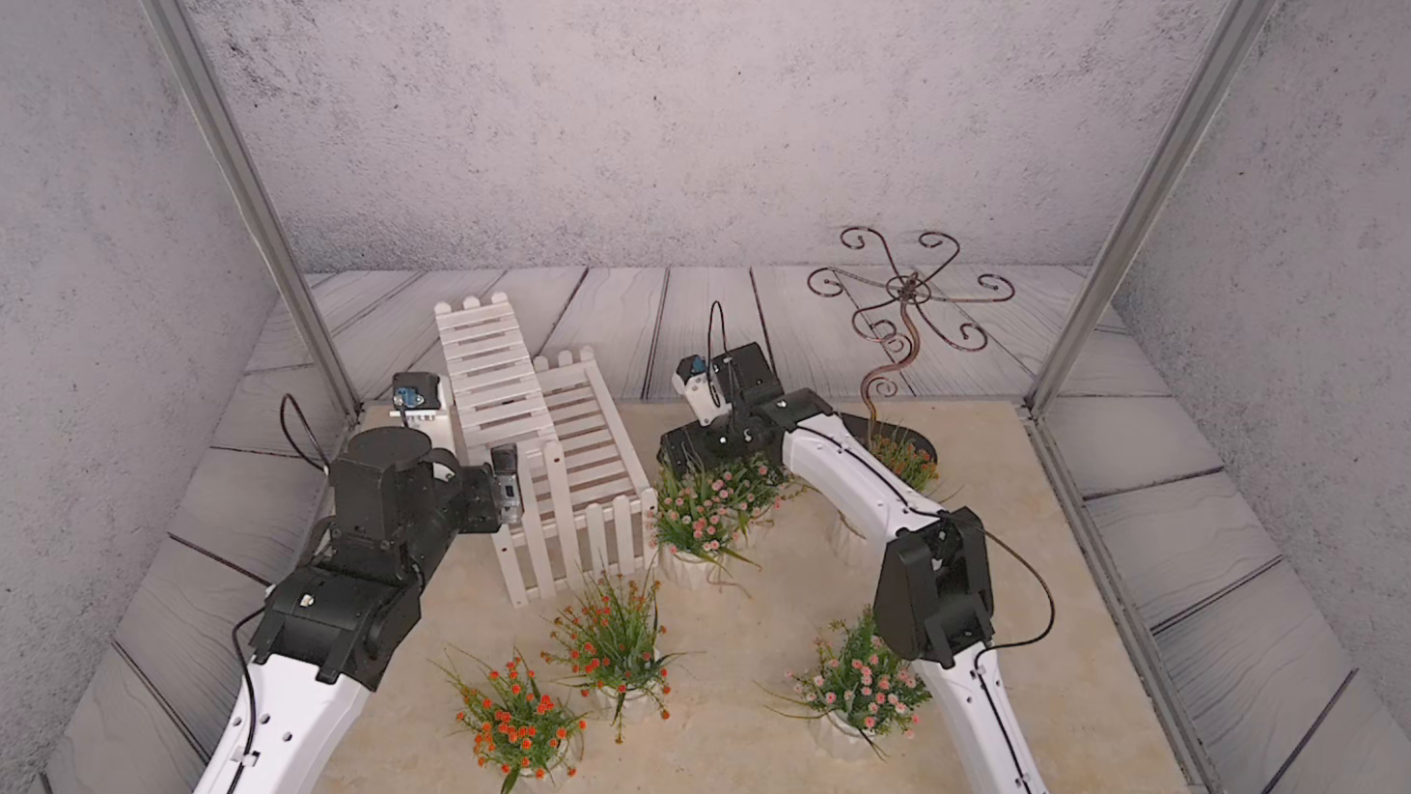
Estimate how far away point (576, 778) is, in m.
0.845
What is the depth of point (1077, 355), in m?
1.158
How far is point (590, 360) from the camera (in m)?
1.092
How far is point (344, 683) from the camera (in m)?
0.448
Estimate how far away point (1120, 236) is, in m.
1.010
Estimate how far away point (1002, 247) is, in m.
1.051
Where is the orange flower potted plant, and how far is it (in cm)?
(515, 732), 72.2 cm
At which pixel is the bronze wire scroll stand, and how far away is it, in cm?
(905, 292), 92.5 cm
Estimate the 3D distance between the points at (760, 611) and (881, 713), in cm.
26.0
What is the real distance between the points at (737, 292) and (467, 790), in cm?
77.1
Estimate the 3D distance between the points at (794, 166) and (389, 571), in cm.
74.9
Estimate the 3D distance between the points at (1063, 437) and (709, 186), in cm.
73.5
